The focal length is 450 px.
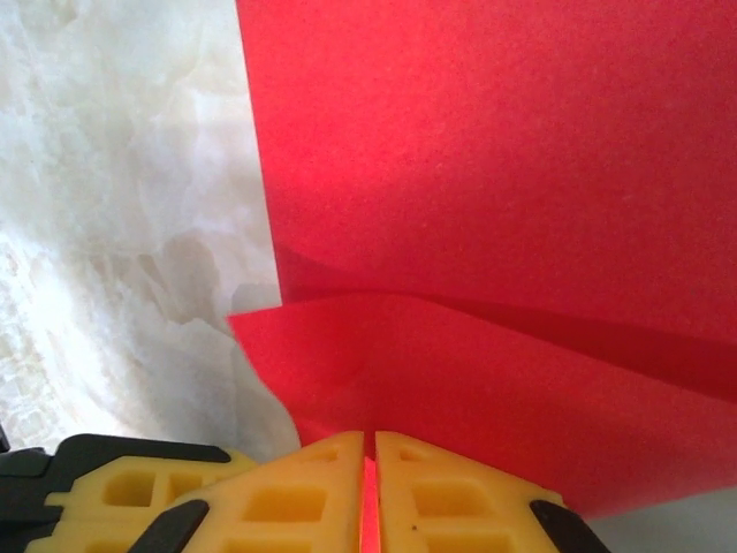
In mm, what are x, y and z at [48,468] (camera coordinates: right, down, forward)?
(-72, 42, 101)

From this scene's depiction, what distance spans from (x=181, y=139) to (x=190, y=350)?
60 mm

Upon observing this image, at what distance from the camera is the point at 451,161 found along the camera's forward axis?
0.214 feet

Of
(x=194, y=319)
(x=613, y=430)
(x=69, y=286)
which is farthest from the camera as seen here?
(x=69, y=286)

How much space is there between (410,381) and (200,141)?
6.9 centimetres

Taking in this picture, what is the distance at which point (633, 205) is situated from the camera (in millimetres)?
53

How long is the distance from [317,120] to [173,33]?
44mm

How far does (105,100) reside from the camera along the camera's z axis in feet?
0.39

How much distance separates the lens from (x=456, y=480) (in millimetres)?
70

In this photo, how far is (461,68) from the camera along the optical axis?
6.1 cm

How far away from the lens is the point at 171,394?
148 millimetres

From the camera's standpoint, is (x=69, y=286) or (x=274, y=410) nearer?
(x=274, y=410)

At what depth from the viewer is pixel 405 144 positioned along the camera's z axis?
69mm

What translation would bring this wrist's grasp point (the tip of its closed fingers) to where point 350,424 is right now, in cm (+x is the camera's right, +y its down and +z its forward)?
(-0.4, -0.5, 0.2)

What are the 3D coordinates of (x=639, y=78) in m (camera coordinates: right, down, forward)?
(0.030, -0.023, 0.050)

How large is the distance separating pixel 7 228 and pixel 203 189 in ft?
0.51

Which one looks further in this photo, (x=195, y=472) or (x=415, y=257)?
(x=195, y=472)

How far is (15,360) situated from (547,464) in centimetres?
30.9

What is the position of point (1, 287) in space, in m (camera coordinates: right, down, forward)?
(-0.193, 0.003, 0.235)

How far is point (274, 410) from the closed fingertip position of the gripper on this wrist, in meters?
0.03

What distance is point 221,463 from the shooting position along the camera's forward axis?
117 mm

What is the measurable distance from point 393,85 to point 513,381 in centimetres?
4.8

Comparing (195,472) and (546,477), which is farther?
(195,472)

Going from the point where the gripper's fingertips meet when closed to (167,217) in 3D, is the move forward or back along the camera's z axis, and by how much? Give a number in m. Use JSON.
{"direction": "forward", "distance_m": 0.024}

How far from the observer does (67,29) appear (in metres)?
0.12

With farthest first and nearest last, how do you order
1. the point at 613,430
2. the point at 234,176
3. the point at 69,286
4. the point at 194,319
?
1. the point at 69,286
2. the point at 194,319
3. the point at 234,176
4. the point at 613,430

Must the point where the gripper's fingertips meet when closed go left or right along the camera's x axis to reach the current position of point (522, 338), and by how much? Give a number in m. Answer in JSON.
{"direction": "right", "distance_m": 0.022}
